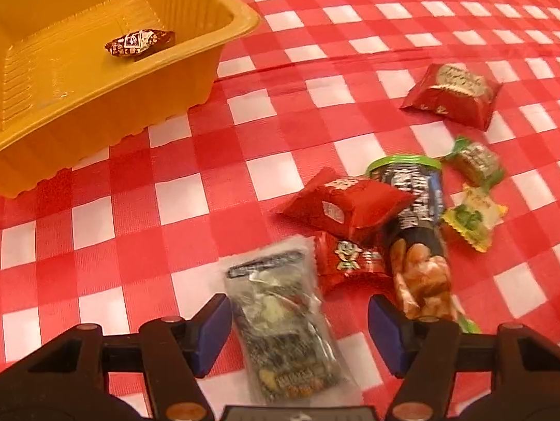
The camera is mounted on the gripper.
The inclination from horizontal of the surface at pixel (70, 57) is 1°.
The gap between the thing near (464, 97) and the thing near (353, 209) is 7.6 centimetres.
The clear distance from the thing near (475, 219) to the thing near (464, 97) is 4.2 centimetres.
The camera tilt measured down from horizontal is 60°.
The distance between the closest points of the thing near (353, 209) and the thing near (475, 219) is 2.8 centimetres.
